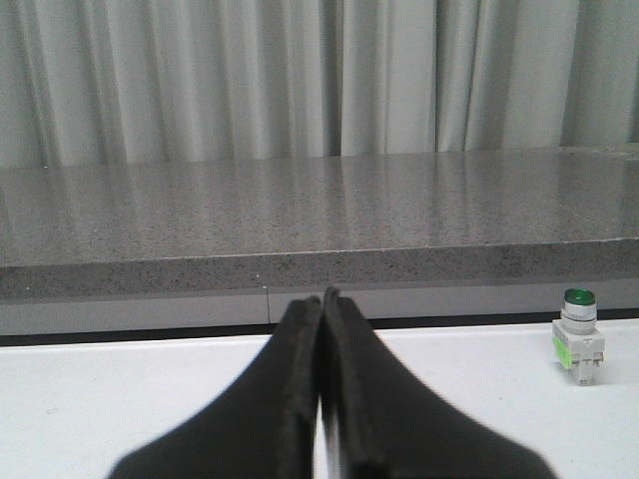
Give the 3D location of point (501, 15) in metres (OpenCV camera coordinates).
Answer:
(0.392, -0.436, 1.067)

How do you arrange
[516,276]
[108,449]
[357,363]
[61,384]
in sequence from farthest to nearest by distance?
1. [516,276]
2. [61,384]
3. [108,449]
4. [357,363]

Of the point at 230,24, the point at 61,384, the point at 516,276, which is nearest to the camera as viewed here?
the point at 61,384

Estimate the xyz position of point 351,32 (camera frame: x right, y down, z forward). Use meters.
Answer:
(0.068, -0.398, 1.058)

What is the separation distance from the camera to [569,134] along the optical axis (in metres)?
1.189

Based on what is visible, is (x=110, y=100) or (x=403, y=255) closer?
(x=403, y=255)

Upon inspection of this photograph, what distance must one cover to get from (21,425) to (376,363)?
0.452 m

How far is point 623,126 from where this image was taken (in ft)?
3.818

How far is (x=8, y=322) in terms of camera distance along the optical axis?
54.2 centimetres

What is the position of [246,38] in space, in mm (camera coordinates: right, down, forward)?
(-161, -389, 1070)

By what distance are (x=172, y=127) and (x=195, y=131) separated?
0.211 feet

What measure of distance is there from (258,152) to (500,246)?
74.7 cm

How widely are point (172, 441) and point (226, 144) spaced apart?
1.144 metres

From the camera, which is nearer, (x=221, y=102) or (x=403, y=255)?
(x=403, y=255)

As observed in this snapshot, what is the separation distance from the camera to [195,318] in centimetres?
55.1

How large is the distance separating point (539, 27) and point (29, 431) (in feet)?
3.819

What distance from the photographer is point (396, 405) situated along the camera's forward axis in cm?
7.2

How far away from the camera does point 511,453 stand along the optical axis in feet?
0.199

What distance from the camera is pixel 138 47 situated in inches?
42.64

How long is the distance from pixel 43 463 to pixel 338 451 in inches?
15.59

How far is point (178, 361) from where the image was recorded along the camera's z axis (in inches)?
19.98

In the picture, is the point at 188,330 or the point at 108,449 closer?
the point at 108,449

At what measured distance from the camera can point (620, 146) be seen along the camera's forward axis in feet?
3.614
